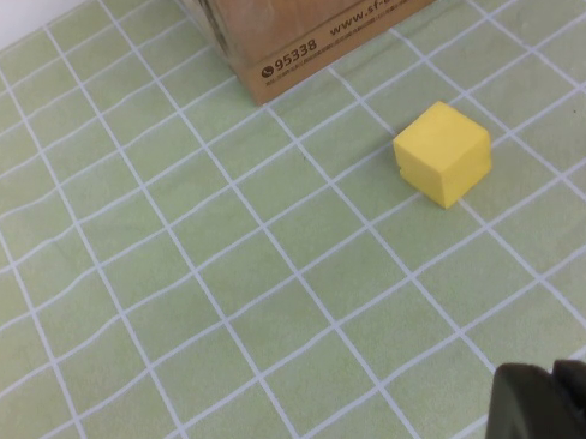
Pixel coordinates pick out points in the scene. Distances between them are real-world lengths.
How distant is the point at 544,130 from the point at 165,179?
0.761ft

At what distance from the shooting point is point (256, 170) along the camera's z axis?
455 mm

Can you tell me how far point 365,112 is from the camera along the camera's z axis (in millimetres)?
459

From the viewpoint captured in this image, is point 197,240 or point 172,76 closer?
point 197,240

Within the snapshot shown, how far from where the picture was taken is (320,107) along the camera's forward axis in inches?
18.53

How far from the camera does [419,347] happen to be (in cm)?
36.9

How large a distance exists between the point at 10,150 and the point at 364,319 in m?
0.295

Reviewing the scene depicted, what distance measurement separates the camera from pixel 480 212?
1.319 feet

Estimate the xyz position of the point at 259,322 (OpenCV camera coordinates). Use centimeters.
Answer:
(-1.8, 5.7, 39.7)

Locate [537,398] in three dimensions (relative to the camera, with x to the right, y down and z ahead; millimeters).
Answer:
(32, 24, 98)

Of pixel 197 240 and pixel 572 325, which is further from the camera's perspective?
pixel 197 240

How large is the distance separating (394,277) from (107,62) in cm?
29.0

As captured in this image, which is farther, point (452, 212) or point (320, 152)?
point (320, 152)

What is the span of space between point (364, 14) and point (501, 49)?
0.286 feet

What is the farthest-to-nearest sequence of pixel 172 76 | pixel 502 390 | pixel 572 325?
pixel 172 76, pixel 572 325, pixel 502 390

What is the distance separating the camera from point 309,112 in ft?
1.545

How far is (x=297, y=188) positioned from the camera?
1.445 ft

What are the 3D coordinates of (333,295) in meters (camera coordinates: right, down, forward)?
(0.022, 0.042, 0.395)

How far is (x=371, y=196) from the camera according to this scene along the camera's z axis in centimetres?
42.4

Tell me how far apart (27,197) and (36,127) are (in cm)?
6.4

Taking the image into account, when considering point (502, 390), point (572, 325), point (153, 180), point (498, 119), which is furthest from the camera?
point (153, 180)

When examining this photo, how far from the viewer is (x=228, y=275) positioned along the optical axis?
418 mm
